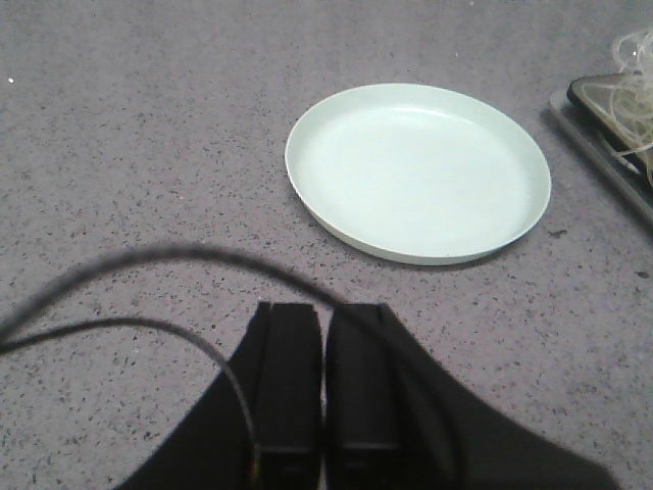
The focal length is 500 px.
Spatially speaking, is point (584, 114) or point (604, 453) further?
point (584, 114)

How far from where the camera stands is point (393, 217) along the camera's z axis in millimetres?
336

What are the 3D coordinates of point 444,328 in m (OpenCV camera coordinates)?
(0.066, 0.060, 0.282)

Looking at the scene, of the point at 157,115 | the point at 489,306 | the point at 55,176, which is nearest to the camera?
the point at 489,306

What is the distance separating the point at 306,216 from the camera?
1.106ft

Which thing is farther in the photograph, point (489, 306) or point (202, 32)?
point (202, 32)

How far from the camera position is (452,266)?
1.025ft

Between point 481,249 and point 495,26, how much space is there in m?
0.348

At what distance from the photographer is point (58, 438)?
0.767ft

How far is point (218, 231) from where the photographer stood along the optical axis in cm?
32.6

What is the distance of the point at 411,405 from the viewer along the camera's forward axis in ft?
0.259

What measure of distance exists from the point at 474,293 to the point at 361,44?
0.309 meters

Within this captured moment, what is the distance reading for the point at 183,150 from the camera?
380 mm

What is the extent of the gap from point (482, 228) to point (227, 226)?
16.8 cm

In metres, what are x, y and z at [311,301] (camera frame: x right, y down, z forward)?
(-0.009, 0.047, 0.294)

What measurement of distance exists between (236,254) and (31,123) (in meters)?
0.218

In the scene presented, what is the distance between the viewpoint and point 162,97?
42.8 centimetres

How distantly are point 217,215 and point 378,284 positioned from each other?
4.61 inches

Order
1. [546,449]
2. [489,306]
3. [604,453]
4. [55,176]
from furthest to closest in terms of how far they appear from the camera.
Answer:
[55,176] → [489,306] → [604,453] → [546,449]

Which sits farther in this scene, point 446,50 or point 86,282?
point 446,50

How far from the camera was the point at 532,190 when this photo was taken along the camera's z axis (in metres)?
0.347

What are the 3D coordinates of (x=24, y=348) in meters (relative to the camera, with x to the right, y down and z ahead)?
(-0.158, 0.066, 0.264)

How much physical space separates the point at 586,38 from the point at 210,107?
0.400m
